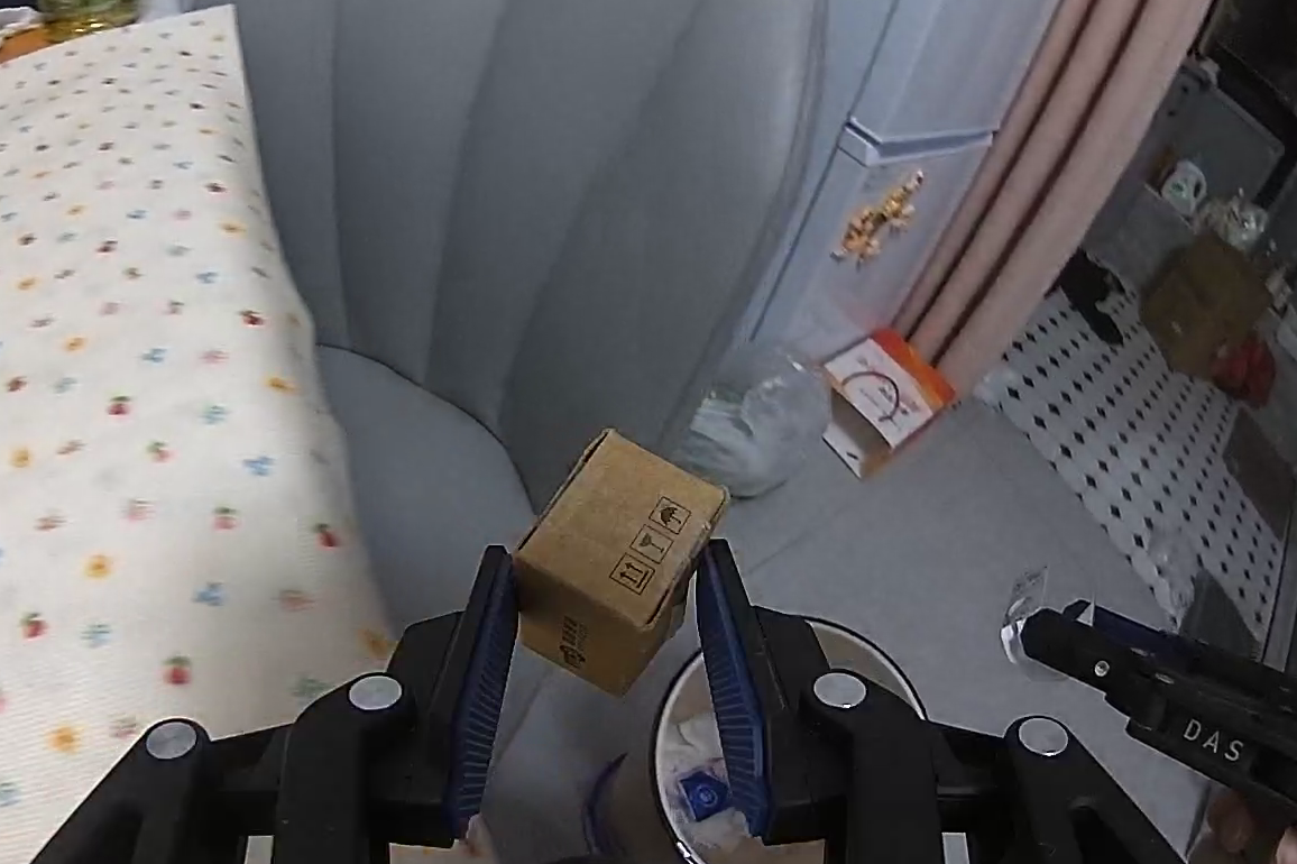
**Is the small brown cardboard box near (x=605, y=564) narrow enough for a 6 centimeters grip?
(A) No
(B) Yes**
(B) Yes

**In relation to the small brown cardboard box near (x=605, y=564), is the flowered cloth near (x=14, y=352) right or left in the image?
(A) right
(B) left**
(B) left

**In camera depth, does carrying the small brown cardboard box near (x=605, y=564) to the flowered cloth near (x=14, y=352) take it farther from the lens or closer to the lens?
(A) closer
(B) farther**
(B) farther

